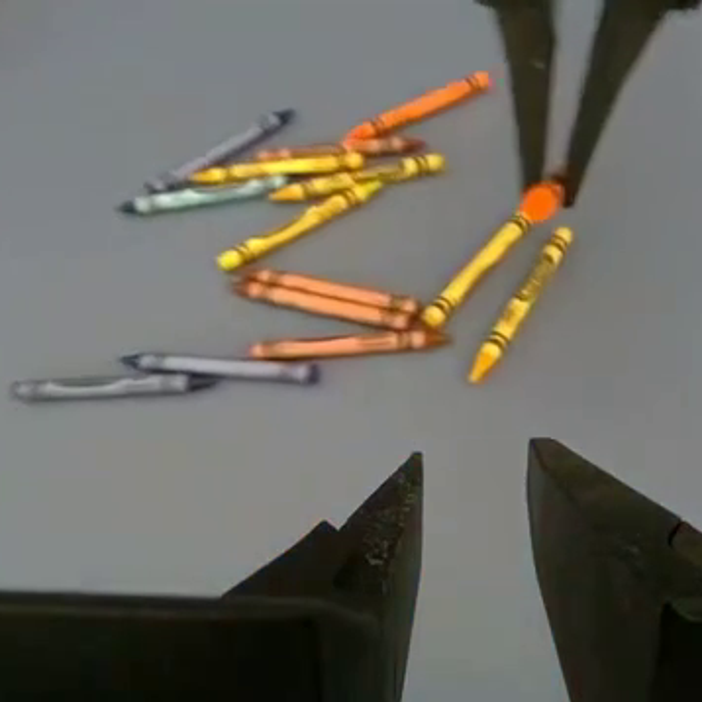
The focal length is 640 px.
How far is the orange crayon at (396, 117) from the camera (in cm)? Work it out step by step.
Physical size ~ 9.1 cm
Endpoints: (344, 141), (489, 77)
Apparent size = sqrt((489 - 344)**2 + (141 - 77)**2) = 158 px
Depth = focal length * physical size / apparent size = 640 * 9.1 / 158 = 36.9 cm
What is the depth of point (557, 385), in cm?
27.8
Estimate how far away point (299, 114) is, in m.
0.358
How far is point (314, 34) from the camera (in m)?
0.387
